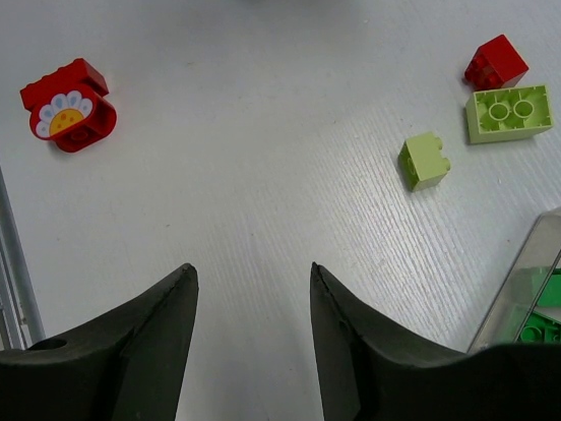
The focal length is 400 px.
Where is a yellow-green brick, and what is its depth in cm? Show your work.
Location: (507, 114)
Opposite edges: (506, 88), (512, 140)
Size in the image = sqrt((512 - 506)^2 + (140 - 88)^2) = 52 px
True size ≈ 3.6 cm
Distance from the camera = focal length * true size / size in the image = 400 * 3.6 / 52 = 27.7 cm
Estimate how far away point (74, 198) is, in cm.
35.0
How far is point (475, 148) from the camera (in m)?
0.29
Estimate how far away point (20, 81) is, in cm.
38.1
